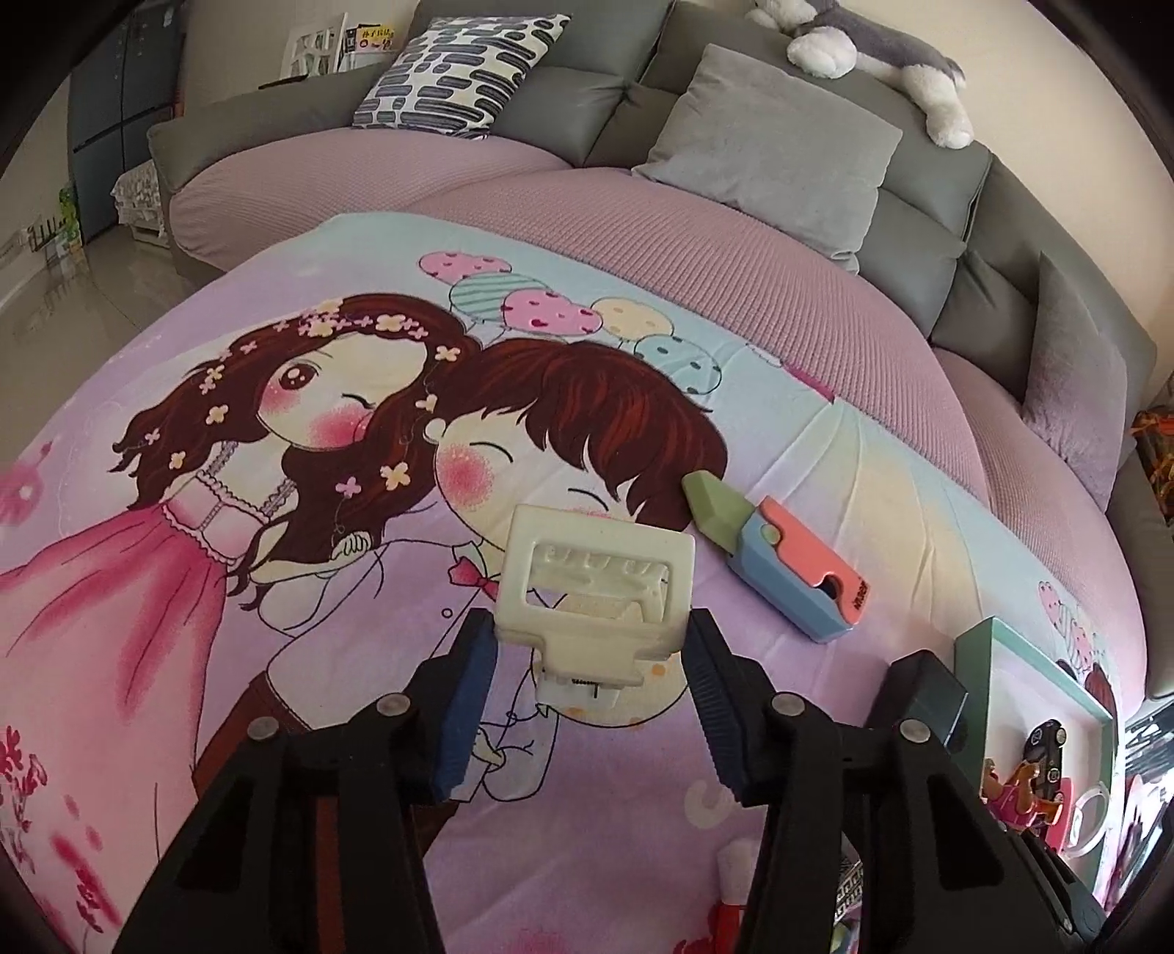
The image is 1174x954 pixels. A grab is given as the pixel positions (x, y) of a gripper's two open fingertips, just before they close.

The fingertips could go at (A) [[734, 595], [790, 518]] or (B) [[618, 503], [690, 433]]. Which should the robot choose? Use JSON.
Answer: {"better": "A", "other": "misses"}

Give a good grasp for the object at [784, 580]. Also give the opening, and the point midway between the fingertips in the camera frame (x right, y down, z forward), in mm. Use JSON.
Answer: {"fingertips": [[727, 619], [798, 508]], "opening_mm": 82, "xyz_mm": [83, 23, 193]}

